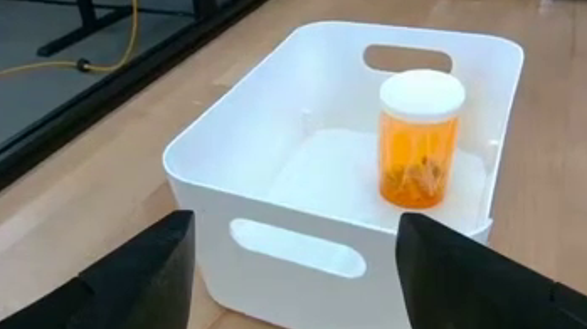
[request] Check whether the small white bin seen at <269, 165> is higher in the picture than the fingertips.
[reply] Yes.
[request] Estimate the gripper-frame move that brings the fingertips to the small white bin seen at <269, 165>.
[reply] Right 1 millimeter, down 74 millimeters, forward 225 millimeters.
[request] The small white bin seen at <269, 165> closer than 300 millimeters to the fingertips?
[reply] Yes.
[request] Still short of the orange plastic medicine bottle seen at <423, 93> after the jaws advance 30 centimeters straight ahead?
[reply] No.
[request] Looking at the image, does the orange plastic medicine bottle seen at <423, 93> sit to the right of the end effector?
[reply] Yes.
